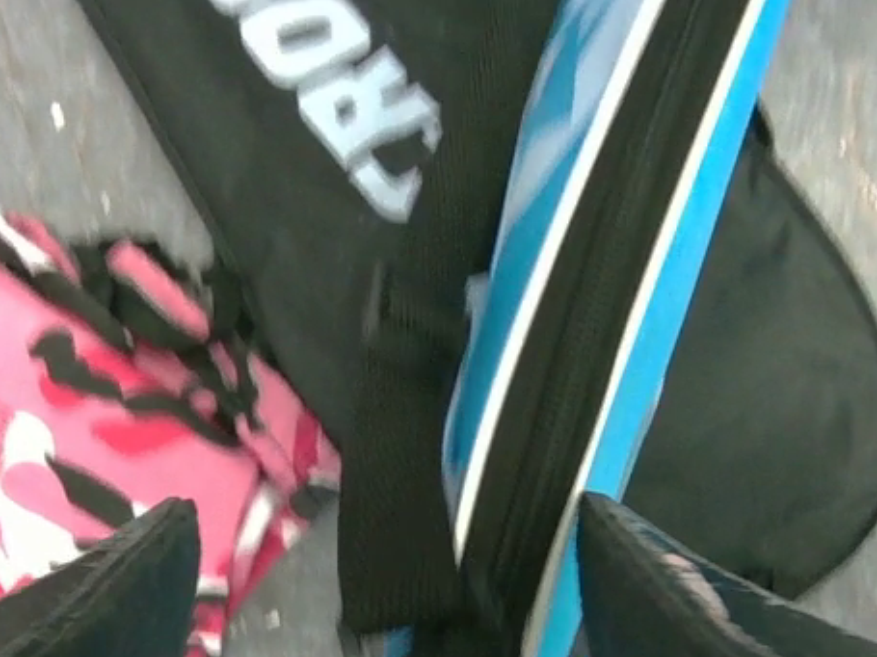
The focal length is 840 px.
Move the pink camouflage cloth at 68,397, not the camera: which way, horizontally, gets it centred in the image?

right

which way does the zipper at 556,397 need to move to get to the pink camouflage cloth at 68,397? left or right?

left

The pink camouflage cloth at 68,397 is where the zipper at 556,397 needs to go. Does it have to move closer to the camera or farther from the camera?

farther

